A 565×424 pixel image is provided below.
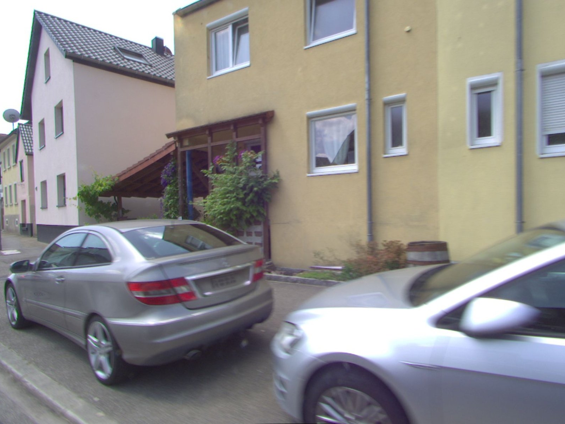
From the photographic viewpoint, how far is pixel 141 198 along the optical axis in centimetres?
1456

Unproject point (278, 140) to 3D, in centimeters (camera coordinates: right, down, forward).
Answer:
(-8, -162, 822)

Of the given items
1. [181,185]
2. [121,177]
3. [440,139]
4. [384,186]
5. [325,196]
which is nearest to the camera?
[440,139]

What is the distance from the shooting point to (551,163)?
5326 mm

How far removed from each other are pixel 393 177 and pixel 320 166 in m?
2.83

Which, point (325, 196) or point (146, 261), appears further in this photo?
point (325, 196)

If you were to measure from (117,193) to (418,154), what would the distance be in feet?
35.6

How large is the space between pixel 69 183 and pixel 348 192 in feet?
38.9

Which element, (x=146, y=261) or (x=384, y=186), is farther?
(x=384, y=186)

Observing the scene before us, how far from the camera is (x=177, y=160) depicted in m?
10.8

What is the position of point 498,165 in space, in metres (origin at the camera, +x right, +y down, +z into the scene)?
(3.65, -0.75, 5.73)

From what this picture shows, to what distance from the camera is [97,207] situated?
1261cm

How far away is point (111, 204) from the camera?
13.7m

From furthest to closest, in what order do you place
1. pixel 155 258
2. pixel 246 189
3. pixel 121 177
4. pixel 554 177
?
pixel 121 177, pixel 246 189, pixel 554 177, pixel 155 258

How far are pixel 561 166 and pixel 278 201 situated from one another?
536 centimetres

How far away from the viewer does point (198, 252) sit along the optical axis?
327 centimetres

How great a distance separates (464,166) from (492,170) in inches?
17.1

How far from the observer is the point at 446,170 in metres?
6.17

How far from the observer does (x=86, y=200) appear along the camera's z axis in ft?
40.5

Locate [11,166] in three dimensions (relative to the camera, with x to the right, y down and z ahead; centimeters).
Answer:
(-2188, -349, 2900)

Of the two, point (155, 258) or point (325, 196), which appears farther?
point (325, 196)

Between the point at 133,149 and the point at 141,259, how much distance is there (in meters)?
12.6

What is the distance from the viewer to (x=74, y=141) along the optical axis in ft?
43.5
